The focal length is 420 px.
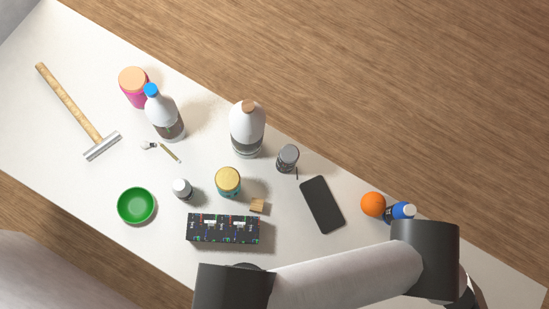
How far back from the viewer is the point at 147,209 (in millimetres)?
1148

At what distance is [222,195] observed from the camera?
3.795 feet

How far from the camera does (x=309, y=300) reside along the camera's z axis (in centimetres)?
54.9

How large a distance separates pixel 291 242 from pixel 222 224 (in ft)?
0.667

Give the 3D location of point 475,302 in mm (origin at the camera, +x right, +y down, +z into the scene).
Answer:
(337, 248, 706)

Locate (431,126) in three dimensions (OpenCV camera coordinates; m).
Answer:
(0.843, -0.150, 2.257)

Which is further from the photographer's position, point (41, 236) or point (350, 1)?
point (350, 1)

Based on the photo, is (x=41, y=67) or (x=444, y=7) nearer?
(x=41, y=67)

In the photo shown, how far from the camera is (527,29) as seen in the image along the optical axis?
8.062 ft

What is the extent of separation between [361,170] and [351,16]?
895 mm

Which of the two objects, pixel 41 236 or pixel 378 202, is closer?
pixel 378 202

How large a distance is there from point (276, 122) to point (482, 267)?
4.150 ft

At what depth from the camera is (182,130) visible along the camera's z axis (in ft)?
3.823

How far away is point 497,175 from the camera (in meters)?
2.213

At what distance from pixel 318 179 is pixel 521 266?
4.935 feet

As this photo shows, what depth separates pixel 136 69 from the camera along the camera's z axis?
1.113 m

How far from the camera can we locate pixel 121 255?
1.975 m

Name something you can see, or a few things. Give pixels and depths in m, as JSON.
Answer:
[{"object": "can", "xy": [228, 182], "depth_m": 1.065}, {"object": "cube", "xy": [257, 205], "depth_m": 1.142}, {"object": "jar", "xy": [134, 85], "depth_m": 1.101}, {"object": "bottle", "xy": [163, 114], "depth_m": 1.010}]
